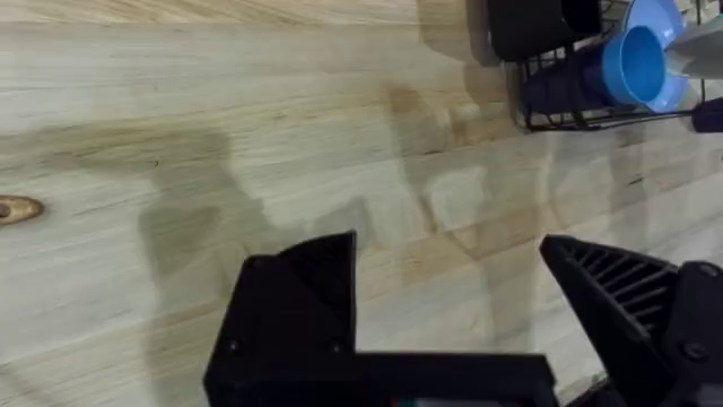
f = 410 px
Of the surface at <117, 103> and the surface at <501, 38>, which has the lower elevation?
The surface at <117, 103>
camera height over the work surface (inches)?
Approximately 14.3 inches
